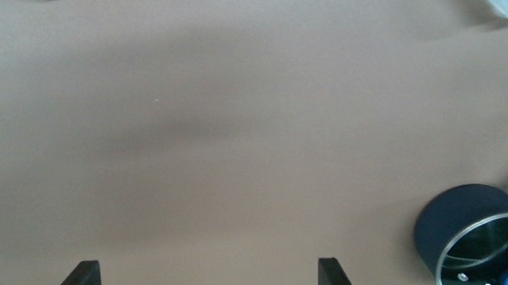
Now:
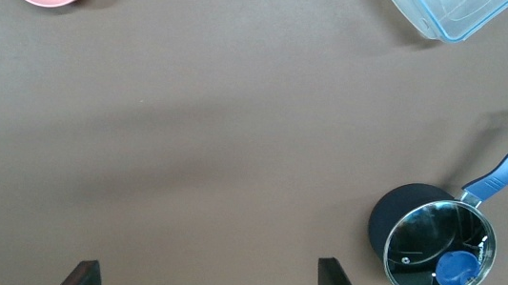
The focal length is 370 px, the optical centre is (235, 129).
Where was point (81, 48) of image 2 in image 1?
[81, 39]
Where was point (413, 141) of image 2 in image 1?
[472, 137]
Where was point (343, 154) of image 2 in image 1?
[390, 154]
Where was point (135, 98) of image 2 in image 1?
[149, 97]
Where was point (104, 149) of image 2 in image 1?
[117, 153]
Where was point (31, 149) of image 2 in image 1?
[35, 155]
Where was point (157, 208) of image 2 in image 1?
[180, 214]
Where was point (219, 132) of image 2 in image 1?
[248, 133]
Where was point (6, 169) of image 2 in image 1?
[9, 177]
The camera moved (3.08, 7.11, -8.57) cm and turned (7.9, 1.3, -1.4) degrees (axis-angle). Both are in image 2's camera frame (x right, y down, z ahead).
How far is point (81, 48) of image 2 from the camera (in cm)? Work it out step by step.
In image 1: (81, 39)
Lens distortion: small
With the camera's turn undone = (81, 39) rotated by (-7.9, -1.3, 1.4) degrees = (77, 87)
Parallax in y = 87 - 48 = 39 px
Pixels from centre = 87 - 129 = -42 px
Depth = (focal length * move down - pixels from centre * move ahead) / parallax = (370 * 7.11 - (-42) * (-8.57)) / 39 = (2630.7 - 359.94) / 39 = 2270.76 / 39 = 58.2 cm
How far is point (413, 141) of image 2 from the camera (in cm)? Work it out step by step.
In image 1: (472, 137)
Lens distortion: small
With the camera's turn undone = (472, 137) rotated by (-7.9, -1.3, 1.4) degrees = (463, 194)
Parallax in y = 194 - 141 = 53 px
Pixels from centre = 194 - 129 = 65 px
Depth = (focal length * move down - pixels from centre * move ahead) / parallax = (370 * 7.11 - 65 * (-8.57)) / 53 = (2630.7 - (-557.05)) / 53 = 3187.75 / 53 = 60.1 cm
